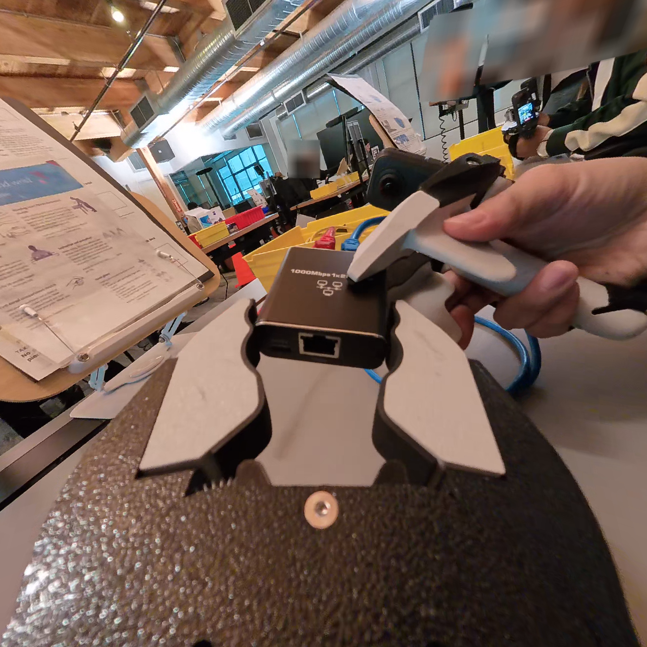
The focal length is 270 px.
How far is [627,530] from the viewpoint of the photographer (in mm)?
130

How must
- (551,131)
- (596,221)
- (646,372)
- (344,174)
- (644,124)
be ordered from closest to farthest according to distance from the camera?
(596,221) < (646,372) < (644,124) < (551,131) < (344,174)

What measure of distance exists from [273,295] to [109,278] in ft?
1.345

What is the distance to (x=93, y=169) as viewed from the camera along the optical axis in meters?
0.464

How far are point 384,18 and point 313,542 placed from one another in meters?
7.082

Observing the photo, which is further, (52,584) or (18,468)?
(18,468)

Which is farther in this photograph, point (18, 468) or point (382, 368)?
point (18, 468)

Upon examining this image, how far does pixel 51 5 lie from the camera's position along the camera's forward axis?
297.3cm

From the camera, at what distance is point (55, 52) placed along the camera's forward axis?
315.0cm

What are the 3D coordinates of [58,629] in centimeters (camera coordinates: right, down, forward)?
(-3.8, 4.4, 3.9)

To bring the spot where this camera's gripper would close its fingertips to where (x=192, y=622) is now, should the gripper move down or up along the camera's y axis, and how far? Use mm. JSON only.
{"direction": "down", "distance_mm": 52}

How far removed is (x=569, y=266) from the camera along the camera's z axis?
12.4 cm

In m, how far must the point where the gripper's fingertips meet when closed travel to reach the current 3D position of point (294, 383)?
0.196

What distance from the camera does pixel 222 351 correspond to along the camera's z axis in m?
0.091

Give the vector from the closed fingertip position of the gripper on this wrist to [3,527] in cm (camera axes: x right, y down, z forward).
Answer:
(-33.1, 22.2, 13.8)

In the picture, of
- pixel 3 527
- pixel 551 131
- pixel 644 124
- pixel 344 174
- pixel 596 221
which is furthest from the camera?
pixel 344 174

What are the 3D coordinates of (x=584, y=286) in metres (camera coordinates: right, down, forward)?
(0.137, -0.020, 0.142)

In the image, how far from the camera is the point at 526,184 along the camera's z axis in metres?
0.130

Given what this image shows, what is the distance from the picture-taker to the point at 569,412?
0.184m

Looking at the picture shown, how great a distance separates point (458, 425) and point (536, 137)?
1.137 metres

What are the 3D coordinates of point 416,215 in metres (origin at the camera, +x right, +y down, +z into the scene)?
(0.042, -0.049, 0.122)

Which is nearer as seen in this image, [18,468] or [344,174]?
[18,468]

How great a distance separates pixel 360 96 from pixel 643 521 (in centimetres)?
137.9

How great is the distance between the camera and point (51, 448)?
38.3 centimetres

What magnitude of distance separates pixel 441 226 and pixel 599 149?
94.5 cm

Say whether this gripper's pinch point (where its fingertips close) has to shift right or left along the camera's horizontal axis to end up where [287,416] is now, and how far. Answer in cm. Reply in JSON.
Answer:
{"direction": "left", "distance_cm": 3.6}

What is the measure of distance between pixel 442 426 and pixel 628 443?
0.589 feet
